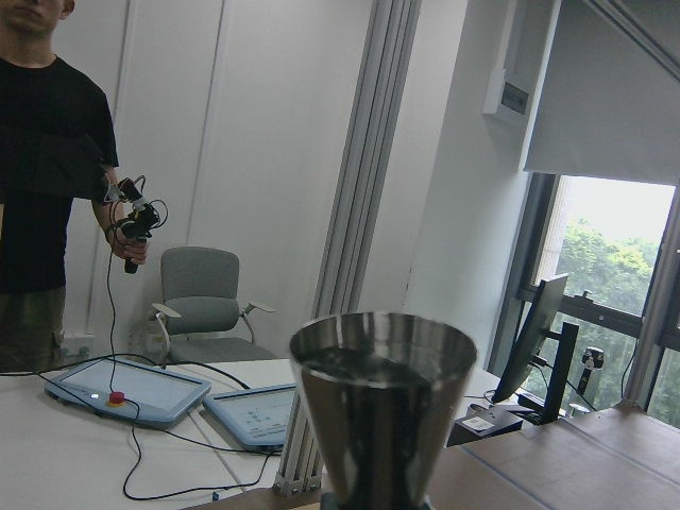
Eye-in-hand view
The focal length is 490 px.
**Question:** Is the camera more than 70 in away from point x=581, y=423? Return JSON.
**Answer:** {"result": false}

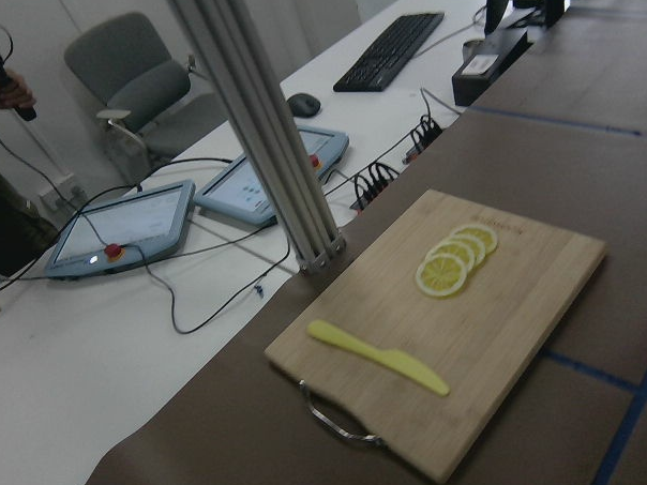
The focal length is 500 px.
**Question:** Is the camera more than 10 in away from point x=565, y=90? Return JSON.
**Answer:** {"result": true}

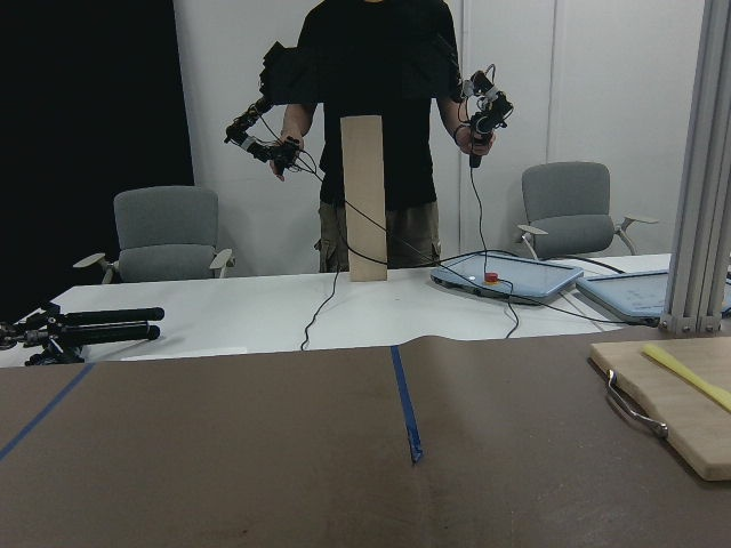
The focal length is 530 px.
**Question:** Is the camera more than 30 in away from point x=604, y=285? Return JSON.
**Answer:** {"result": true}

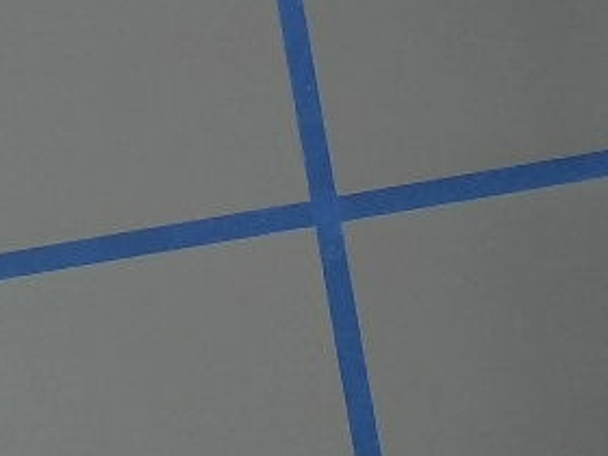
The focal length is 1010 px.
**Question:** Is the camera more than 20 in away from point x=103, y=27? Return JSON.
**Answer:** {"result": false}

